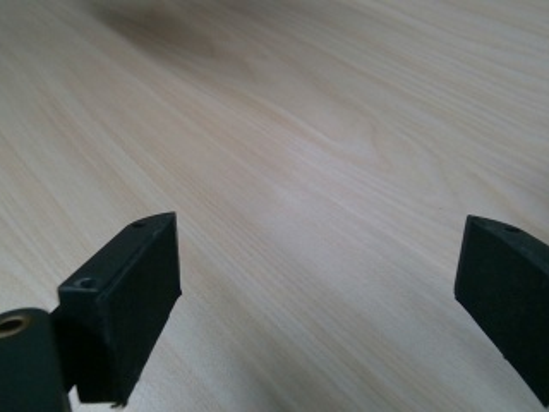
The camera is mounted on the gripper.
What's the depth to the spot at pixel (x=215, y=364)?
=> Approximately 0.133 meters.
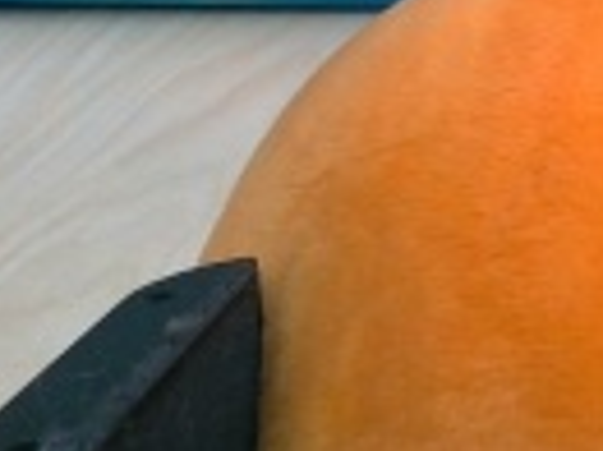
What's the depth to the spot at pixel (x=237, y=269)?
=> Approximately 0.095 meters.
